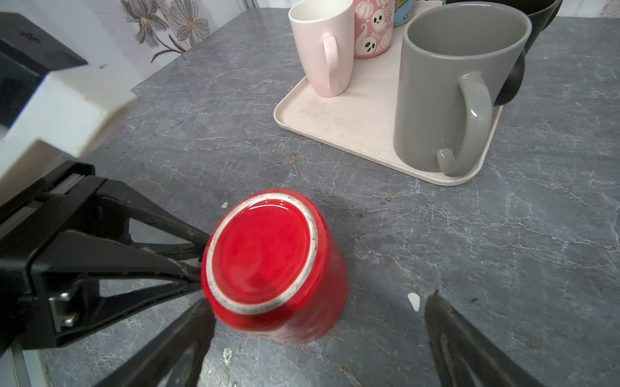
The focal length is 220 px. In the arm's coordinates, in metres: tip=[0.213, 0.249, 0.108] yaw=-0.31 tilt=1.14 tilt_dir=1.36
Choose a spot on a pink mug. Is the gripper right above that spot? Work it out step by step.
Pink mug: at (373, 33)
Spot straight below the gripper: (344, 335)
Error right in the image ≈ 0.082 m
Error up in the image ≈ 0.367 m
Image right, in the arm's axes = (cos(yaw), sin(yaw)) = (cos(-0.31), sin(-0.31)) = (0.952, -0.305)
Image up, in the arm's axes = (-sin(yaw), cos(yaw)) = (0.305, 0.952)
Move = error right · image right + error up · image up = 0.082 · (0.952, -0.305) + 0.367 · (0.305, 0.952) = (0.190, 0.324) m
Target = tip + move = (0.213, 0.249) + (0.190, 0.324) = (0.403, 0.573) m
Length of the move = √(0.190² + 0.324²) = 0.376 m
Lined up (within 0.02 m)? 0.376 ≥ 0.02, so no
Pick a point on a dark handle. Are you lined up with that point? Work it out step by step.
Dark handle: at (511, 86)
Spot straight below the gripper: (344, 335)
Error right in the image ≈ 0.159 m
Error up in the image ≈ 0.152 m
Image right, in the arm's axes = (cos(yaw), sin(yaw)) = (cos(-0.31), sin(-0.31)) = (0.952, -0.305)
Image up, in the arm's axes = (-sin(yaw), cos(yaw)) = (0.305, 0.952)
Move = error right · image right + error up · image up = 0.159 · (0.952, -0.305) + 0.152 · (0.305, 0.952) = (0.198, 0.096) m
Target = tip + move = (0.213, 0.249) + (0.198, 0.096) = (0.411, 0.345) m
Length of the move = √(0.198² + 0.096²) = 0.220 m
Lined up (within 0.02 m)? 0.220 ≥ 0.02, so no
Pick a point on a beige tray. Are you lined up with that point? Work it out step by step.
Beige tray: at (349, 121)
Spot straight below the gripper: (344, 335)
Error right in the image ≈ 0.028 m
Error up in the image ≈ 0.230 m
Image right, in the arm's axes = (cos(yaw), sin(yaw)) = (cos(-0.31), sin(-0.31)) = (0.952, -0.305)
Image up, in the arm's axes = (-sin(yaw), cos(yaw)) = (0.305, 0.952)
Move = error right · image right + error up · image up = 0.028 · (0.952, -0.305) + 0.230 · (0.305, 0.952) = (0.097, 0.210) m
Target = tip + move = (0.213, 0.249) + (0.097, 0.210) = (0.310, 0.459) m
Length of the move = √(0.097² + 0.210²) = 0.231 m
Lined up (within 0.02 m)? 0.231 ≥ 0.02, so no
